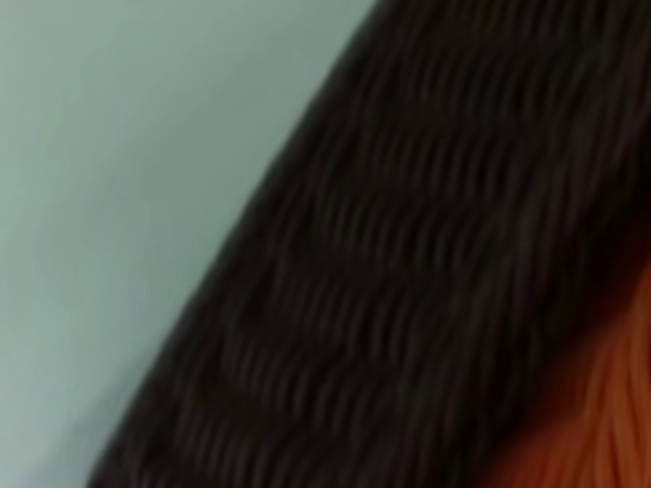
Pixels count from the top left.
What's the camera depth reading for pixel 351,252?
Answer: Roughly 27.8cm.
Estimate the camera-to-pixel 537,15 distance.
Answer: Roughly 27.8cm.
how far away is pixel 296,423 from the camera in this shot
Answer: Roughly 25.8cm.
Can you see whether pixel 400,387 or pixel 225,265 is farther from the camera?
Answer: Pixel 225,265.
